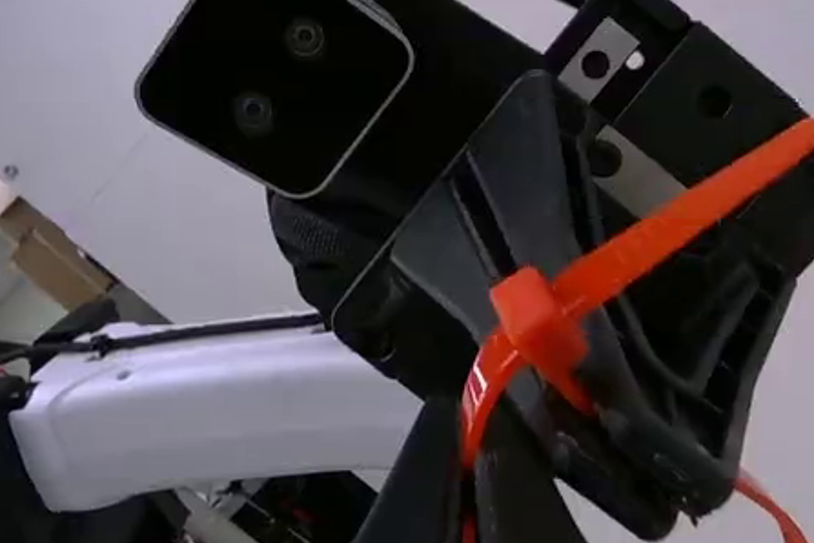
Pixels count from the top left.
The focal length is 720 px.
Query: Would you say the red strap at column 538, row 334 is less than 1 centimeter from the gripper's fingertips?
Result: Nope.
